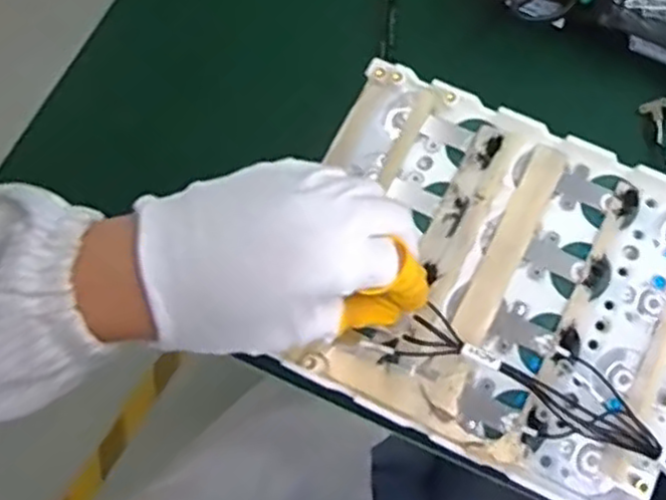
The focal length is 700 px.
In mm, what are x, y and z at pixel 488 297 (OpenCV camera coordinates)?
(86, 25, 376)

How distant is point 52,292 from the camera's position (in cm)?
32.7

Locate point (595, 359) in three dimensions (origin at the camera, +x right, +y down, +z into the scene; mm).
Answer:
(140, 58, 359)

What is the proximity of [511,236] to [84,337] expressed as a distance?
205 millimetres

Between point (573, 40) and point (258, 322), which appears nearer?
point (258, 322)

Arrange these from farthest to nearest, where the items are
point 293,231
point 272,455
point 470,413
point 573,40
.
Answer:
point 272,455, point 573,40, point 470,413, point 293,231

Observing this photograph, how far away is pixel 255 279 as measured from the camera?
32.5cm

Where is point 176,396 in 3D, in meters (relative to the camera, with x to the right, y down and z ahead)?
(-0.263, 0.260, 1.487)

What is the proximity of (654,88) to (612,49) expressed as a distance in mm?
48

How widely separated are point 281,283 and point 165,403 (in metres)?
1.227

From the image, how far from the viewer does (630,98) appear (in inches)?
20.54

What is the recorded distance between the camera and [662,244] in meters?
0.359

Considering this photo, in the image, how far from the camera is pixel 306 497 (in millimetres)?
557

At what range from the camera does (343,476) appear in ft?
1.865

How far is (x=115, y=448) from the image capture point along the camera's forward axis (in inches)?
59.50

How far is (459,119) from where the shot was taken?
15.80 inches

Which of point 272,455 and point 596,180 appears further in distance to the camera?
point 272,455

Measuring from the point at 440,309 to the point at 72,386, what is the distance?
0.556ft

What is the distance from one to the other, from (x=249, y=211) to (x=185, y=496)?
32.2 centimetres

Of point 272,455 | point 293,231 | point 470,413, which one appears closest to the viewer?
point 293,231

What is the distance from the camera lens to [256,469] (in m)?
0.586

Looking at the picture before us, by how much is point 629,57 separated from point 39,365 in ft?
1.437
